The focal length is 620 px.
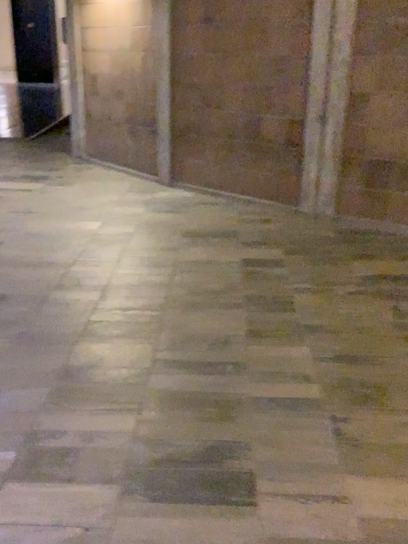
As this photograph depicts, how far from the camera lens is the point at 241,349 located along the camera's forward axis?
10.0 ft

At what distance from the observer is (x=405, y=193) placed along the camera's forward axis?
4.96 meters

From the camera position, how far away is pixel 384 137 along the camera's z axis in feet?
16.3

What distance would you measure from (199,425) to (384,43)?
362 centimetres

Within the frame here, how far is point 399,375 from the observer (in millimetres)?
2815

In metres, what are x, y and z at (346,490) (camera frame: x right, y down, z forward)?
(0.47, 0.72, 2.04)

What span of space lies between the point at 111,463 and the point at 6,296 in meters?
1.79

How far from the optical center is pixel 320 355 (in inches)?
118

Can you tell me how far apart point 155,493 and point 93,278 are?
2.07 metres

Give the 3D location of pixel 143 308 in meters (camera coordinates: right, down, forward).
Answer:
(-0.34, 0.20, 3.50)

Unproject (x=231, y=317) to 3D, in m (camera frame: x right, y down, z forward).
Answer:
(0.15, 0.25, 3.42)

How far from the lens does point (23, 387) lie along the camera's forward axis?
2655mm

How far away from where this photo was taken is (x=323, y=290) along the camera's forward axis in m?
3.80

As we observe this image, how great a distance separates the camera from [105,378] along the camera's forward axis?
2745 mm

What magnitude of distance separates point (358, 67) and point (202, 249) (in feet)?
6.39

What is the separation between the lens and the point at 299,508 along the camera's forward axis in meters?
1.96

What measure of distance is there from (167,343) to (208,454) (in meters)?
0.93

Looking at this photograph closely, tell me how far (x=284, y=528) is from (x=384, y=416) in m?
0.80
